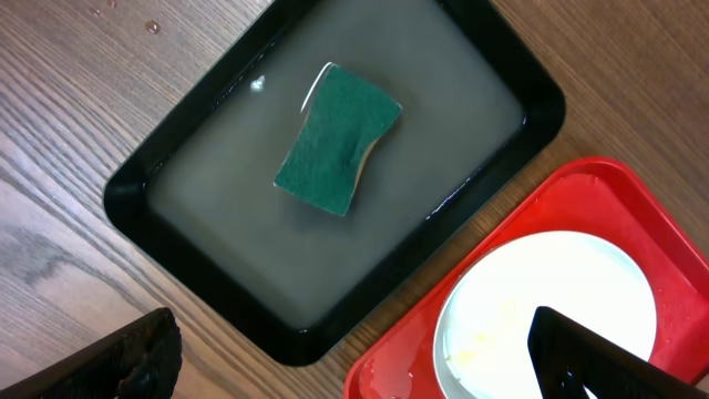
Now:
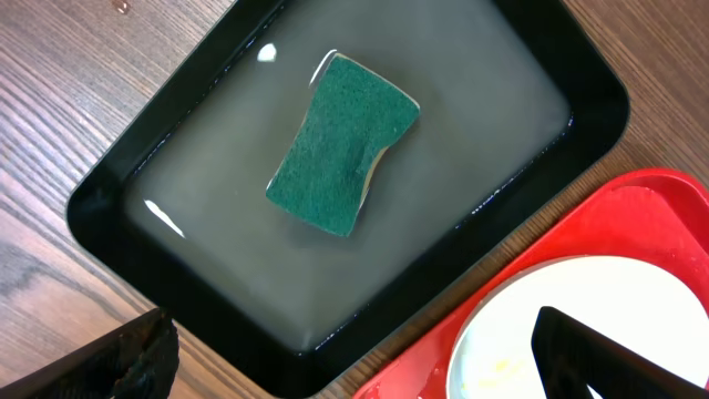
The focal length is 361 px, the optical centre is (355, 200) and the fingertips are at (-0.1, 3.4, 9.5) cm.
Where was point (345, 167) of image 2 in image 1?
[341, 157]
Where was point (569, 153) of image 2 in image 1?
[524, 145]
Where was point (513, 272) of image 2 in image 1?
[486, 249]
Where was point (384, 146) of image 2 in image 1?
[374, 139]
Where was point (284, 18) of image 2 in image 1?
[289, 37]
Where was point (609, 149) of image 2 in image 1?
[553, 140]
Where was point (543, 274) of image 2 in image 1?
[510, 249]
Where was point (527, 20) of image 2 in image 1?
[484, 38]
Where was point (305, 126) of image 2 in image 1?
[307, 123]
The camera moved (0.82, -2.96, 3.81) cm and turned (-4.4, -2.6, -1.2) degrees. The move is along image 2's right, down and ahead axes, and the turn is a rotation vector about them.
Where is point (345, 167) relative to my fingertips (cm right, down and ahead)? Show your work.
In image 1: (341, 157)
Lens distortion: small
Corrected for the turn = (341, 157) rotated by (4.4, 2.6, 1.2) degrees = (359, 128)
Parallax in y = 128 - 167 = -39 px
Pixels from centre = 128 - 200 = -72 px
Depth = (focal length * move down - pixels from centre * move ahead) / parallax = (361 * (-2.96) - (-72) * 3.81) / (-39) = (-1068.56 - (-274.32)) / (-39) = -794.24 / (-39) = 20.4 cm
Right of the camera = (x - centre x) * depth / focal length = (345 - 355) * 20.4 / 361 = -0.6 cm
Down from the camera = (y - centre y) * depth / focal length = (167 - 200) * 20.4 / 361 = -1.9 cm
Offset = (right, down, depth) - fingertips = (-0.6, -1.9, 20.4) - (-0.1, 3.4, 9.5) = (-0.5, -5.3, 10.9) cm
Between the fingers? no
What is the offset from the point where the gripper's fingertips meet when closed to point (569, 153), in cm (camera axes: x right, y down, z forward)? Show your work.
In image 1: (524, 145)
Lens distortion: small
Corrected for the turn = (524, 145) rotated by (4.4, 2.6, 1.2) degrees = (549, 119)
Parallax in y = 119 - 153 = -34 px
Pixels from centre = 119 - 200 = -81 px
Depth = (focal length * move down - pixels from centre * move ahead) / parallax = (361 * (-2.96) - (-81) * 3.81) / (-34) = (-1068.56 - (-308.61)) / (-34) = -759.95 / (-34) = 22.4 cm
Right of the camera ~ 13.5 cm
Down from the camera ~ -3.0 cm
Offset = (right, down, depth) - fingertips = (13.5, -3.0, 22.4) - (-0.1, 3.4, 9.5) = (13.6, -6.4, 12.9) cm
Between the fingers? no
